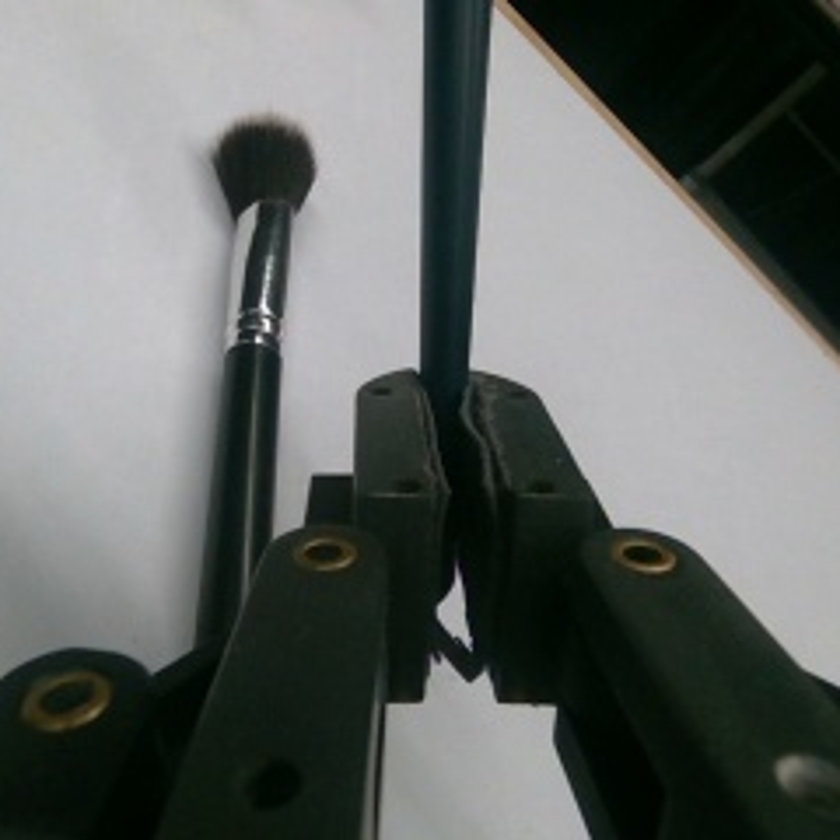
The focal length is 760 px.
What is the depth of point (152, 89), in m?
0.203
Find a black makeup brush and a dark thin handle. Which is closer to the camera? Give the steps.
Black makeup brush: pixel (264, 155), depth ≈ 18.6 cm
Dark thin handle: pixel (239, 509), depth ≈ 13.2 cm
Depths: 13.2 < 18.6
Closer to the camera: dark thin handle
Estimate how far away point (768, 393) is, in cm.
31.6
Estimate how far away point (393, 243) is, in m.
0.226
